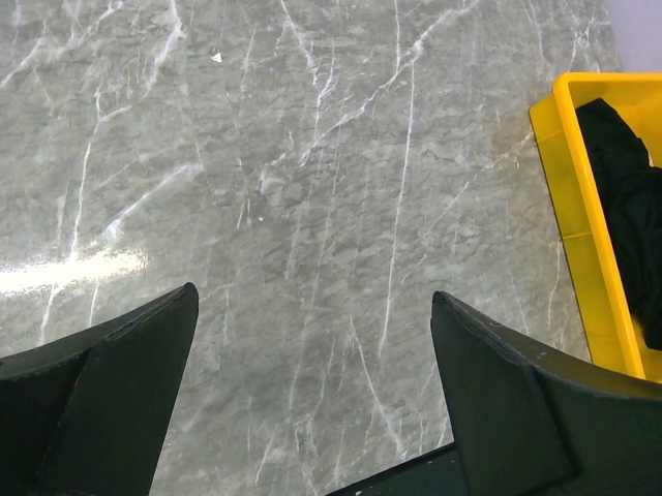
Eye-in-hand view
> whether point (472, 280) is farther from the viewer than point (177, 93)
Yes
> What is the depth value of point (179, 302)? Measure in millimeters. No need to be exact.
130 millimeters
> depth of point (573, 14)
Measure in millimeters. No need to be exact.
580 millimeters
